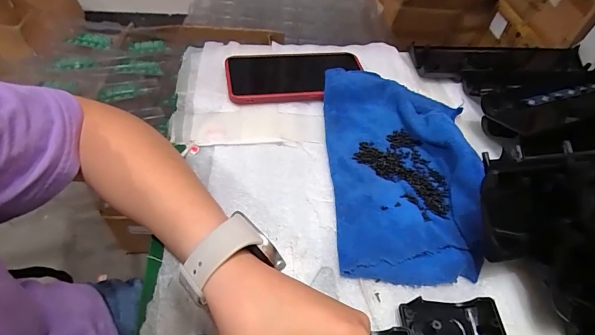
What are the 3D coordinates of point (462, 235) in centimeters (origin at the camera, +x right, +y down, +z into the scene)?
(14.1, 5.8, 30.6)

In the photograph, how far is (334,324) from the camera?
0.173 metres

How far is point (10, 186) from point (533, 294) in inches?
16.17

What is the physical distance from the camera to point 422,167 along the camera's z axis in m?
0.360

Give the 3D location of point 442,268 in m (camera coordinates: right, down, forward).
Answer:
(0.117, 0.081, 0.289)

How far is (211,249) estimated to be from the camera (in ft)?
0.664

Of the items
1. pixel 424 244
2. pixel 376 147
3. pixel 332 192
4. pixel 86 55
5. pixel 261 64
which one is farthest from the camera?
pixel 86 55

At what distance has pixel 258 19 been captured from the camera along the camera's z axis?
136.0cm

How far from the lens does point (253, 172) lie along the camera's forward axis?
340mm

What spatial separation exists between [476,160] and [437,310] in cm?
13.7

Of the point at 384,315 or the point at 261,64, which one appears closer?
the point at 384,315

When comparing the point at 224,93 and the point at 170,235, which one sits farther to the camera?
the point at 224,93

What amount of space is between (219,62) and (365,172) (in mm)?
222

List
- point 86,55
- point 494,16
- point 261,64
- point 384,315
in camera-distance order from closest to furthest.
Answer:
point 384,315 → point 261,64 → point 86,55 → point 494,16

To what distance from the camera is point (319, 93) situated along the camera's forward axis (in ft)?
1.323

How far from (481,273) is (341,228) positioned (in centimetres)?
12.1

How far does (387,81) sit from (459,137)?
0.418ft

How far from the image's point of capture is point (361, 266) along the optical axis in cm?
28.9

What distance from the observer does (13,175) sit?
261mm

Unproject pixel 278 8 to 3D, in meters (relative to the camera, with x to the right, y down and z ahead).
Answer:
(-0.072, -0.612, 1.382)

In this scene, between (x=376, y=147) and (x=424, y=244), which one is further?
(x=376, y=147)

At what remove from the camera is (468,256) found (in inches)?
11.49

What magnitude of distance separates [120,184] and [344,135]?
21.7 cm
